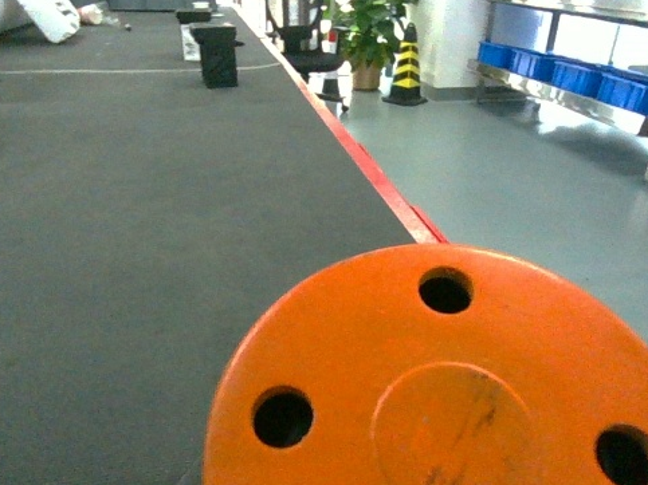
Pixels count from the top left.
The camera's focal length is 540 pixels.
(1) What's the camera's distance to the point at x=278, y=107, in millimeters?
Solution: 1158 millimeters
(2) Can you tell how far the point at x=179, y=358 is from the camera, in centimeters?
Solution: 43.6 centimeters
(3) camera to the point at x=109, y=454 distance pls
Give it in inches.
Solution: 13.9 inches
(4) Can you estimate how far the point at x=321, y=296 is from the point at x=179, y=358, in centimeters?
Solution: 38.1 centimeters
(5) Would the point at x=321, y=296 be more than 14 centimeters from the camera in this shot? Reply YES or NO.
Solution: NO
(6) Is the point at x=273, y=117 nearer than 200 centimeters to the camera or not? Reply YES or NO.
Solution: YES
